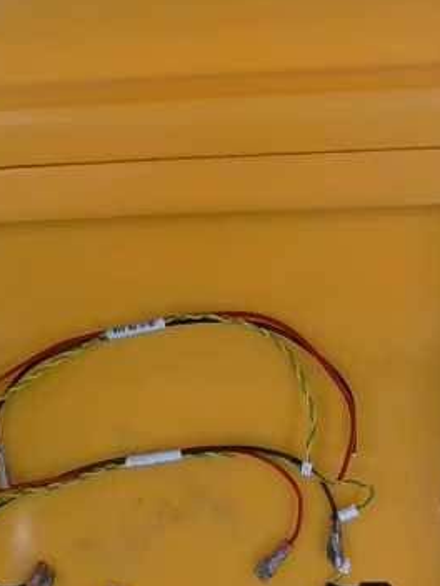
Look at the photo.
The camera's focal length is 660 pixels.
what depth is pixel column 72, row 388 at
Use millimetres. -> Approximately 266 millimetres.
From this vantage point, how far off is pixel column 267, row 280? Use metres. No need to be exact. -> 0.25 metres from the camera.
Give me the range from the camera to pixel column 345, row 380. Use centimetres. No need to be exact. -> It's 27 centimetres away.
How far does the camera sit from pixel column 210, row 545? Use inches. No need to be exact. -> That's 11 inches.
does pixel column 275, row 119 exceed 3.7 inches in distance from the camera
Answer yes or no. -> yes
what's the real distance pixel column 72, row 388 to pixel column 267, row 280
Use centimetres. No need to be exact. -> Around 9 centimetres, point to point.
